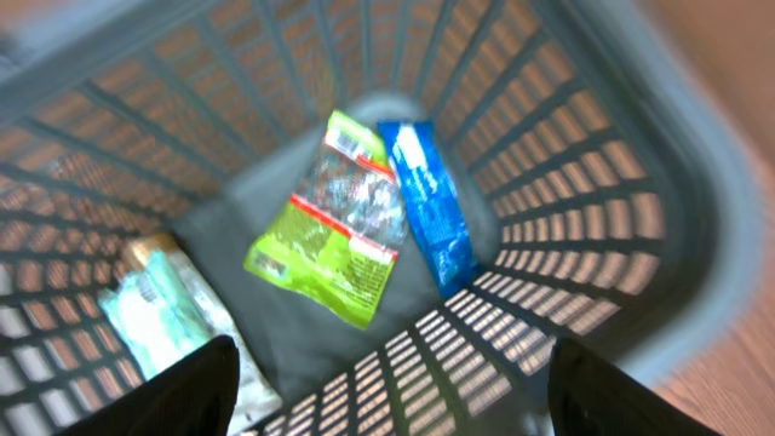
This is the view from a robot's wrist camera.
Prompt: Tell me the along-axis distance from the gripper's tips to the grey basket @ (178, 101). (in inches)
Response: About 8 in, forward only.

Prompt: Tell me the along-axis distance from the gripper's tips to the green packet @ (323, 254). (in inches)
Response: About 11 in, forward only.

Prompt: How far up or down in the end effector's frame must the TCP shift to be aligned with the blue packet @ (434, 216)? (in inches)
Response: The TCP, moving up or down in the end effector's frame to center on the blue packet @ (434, 216), needs to go 4 in down.

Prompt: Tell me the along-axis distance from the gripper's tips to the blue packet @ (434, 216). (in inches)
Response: About 12 in, forward only.

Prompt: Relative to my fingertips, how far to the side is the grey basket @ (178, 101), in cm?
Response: 15 cm left, approximately.

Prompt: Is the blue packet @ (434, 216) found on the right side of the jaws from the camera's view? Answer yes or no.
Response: yes

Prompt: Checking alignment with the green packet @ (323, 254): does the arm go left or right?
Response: Left, judging by the image.

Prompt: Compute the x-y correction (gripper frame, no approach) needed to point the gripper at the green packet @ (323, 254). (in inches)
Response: The gripper should go 3 in left and 5 in down.

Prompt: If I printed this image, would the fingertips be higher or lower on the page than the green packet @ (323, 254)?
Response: In the image, the fingertips appear lower than the green packet @ (323, 254).

